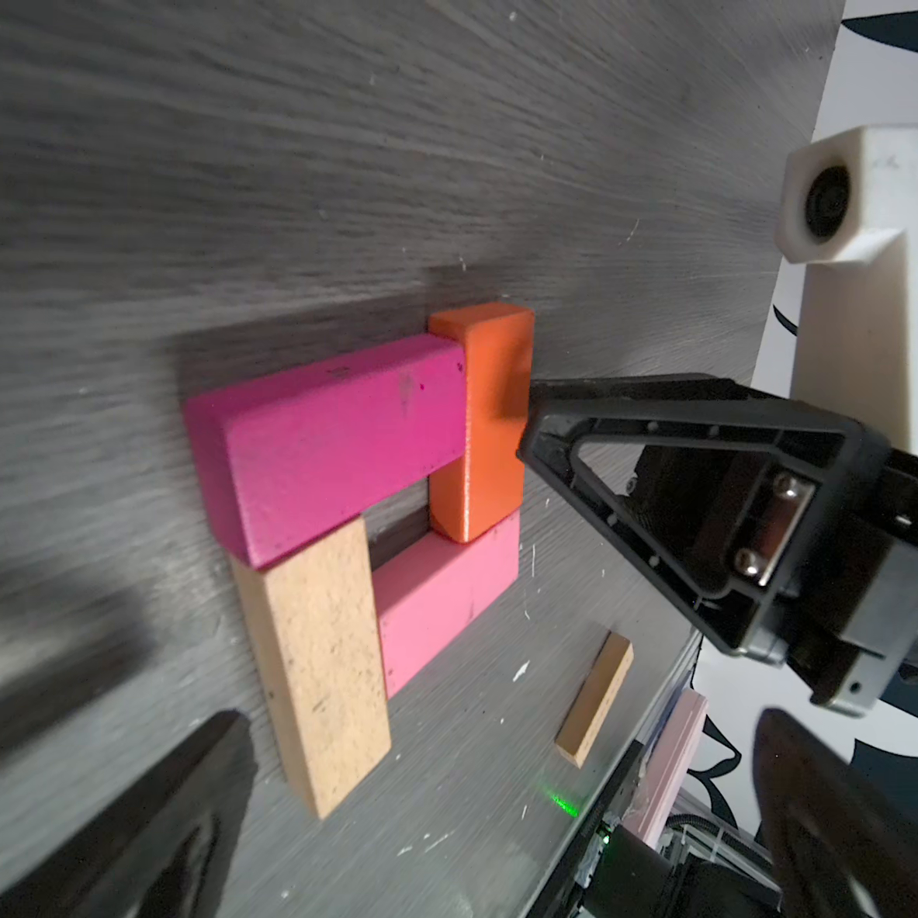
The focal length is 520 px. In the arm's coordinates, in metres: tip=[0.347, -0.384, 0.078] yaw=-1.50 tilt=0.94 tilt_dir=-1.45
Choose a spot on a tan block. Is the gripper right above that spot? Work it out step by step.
Tan block: pixel (323, 663)
Spot straight below the gripper: (334, 634)
Error right in the image ≈ -0.003 m
Error up in the image ≈ -0.006 m
Image right, in the arm's axes = (cos(yaw), sin(yaw)) = (cos(-1.50), sin(-1.50)) = (0.071, -0.997)
Image up, in the arm's axes = (-sin(yaw), cos(yaw)) = (0.997, 0.071)
Move = error right · image right + error up · image up = -0.003 · (0.071, -0.997) + (-0.006) · (0.997, 0.071) = (-0.006, 0.003) m
New position = tip + move = (0.347, -0.384) + (-0.006, 0.003) = (0.341, -0.381) m
Length of the move = √((-0.006)² + 0.003²) = 0.007 m
Lined up (within 0.02 m)? 0.007 < 0.02, so yes
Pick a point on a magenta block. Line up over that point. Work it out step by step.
Magenta block: pixel (334, 445)
Spot straight below the gripper: (334, 634)
Error right in the image ≈ 0.005 m
Error up in the image ≈ 0.043 m
Image right, in the arm's axes = (cos(yaw), sin(yaw)) = (cos(-1.50), sin(-1.50)) = (0.071, -0.997)
Image up, in the arm's axes = (-sin(yaw), cos(yaw)) = (0.997, 0.071)
Move = error right · image right + error up · image up = 0.005 · (0.071, -0.997) + 0.043 · (0.997, 0.071) = (0.043, -0.002) m
New position = tip + move = (0.347, -0.384) + (0.043, -0.002) = (0.390, -0.386) m
Length of the move = √(0.043² + (-0.002)²) = 0.043 m
Lined up to begin with (within 0.02 m)? 0.043 ≥ 0.02, so no
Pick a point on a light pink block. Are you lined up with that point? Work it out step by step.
Light pink block: pixel (439, 614)
Spot straight below the gripper: (334, 634)
Error right in the image ≈ 0.034 m
Error up in the image ≈ -0.018 m, after correcting for the viewing angle (in raw pixels, the point is above the landing spot)
Image right, in the arm's axes = (cos(yaw), sin(yaw)) = (cos(-1.50), sin(-1.50)) = (0.071, -0.997)
Image up, in the arm's axes = (-sin(yaw), cos(yaw)) = (0.997, 0.071)
Move = error right · image right + error up · image up = 0.034 · (0.071, -0.997) + (-0.018) · (0.997, 0.071) = (-0.016, -0.035) m
New position = tip + move = (0.347, -0.384) + (-0.016, -0.035) = (0.331, -0.419) m
Length of the move = √((-0.016)² + (-0.035)²) = 0.038 m
Lined up (within 0.02 m)? 0.038 ≥ 0.02, so no
